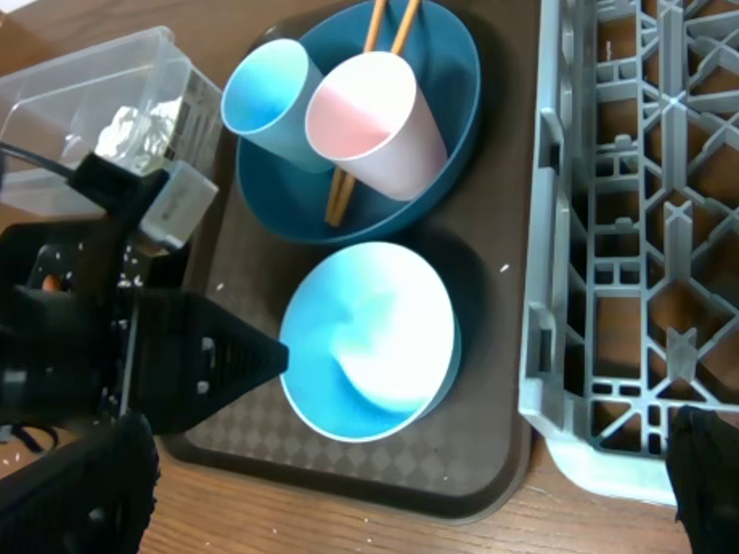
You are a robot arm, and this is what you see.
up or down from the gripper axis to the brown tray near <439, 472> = down
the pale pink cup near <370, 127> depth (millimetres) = 355
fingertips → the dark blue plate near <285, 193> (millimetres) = 344
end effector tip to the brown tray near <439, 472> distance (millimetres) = 235
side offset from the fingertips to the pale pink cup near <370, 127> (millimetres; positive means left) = +22
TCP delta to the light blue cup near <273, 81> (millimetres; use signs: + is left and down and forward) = [+96, -34, +336]
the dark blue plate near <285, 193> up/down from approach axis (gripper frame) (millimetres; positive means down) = +50
